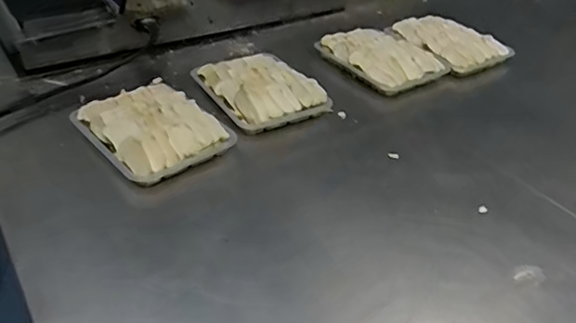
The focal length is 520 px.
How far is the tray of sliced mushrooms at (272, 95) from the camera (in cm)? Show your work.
Edges: (190, 72), (331, 112)
Actual span ≈ 20.3 cm
Span in the image = √((331 − 190)² + (112 − 72)²) = 147 px
Distance = focal length × actual span / span in the image = 520 × 20.3 / 147 = 71.8 cm
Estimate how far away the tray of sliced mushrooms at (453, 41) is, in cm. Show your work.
Edges: (395, 23), (497, 63)
Actual span ≈ 18.5 cm
Span in the image = √((497 − 395)² + (63 − 23)²) = 110 px
Distance = focal length × actual span / span in the image = 520 × 18.5 / 110 = 87.5 cm
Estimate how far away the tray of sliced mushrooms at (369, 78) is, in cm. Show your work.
Edges: (313, 47), (450, 70)
Actual span ≈ 21.6 cm
Span in the image = √((450 − 313)² + (70 − 47)²) = 139 px
Distance = focal length × actual span / span in the image = 520 × 21.6 / 139 = 80.8 cm
